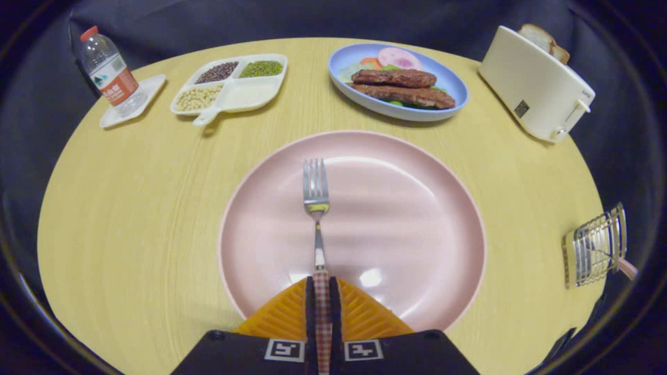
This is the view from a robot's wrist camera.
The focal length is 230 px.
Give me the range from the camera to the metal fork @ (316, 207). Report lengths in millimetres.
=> 177
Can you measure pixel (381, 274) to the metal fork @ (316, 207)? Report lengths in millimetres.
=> 79
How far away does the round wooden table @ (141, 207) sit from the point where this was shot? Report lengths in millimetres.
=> 173
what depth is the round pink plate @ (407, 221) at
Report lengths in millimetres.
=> 178
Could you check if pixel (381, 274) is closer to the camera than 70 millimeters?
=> No
